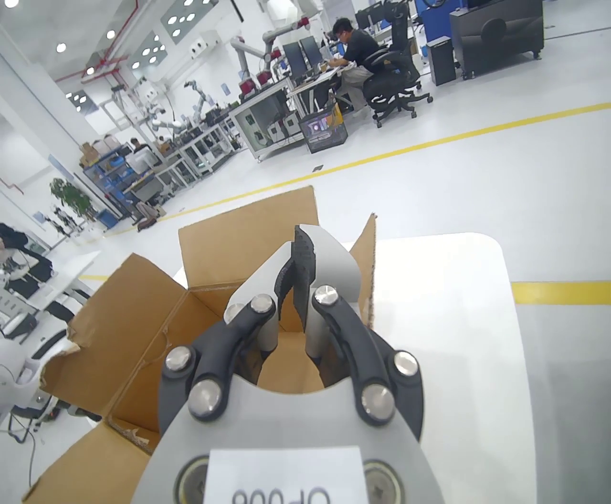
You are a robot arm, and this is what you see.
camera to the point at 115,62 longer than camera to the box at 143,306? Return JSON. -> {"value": true}
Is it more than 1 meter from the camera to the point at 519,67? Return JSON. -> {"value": true}
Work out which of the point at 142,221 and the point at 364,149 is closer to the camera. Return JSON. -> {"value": "point at 364,149"}
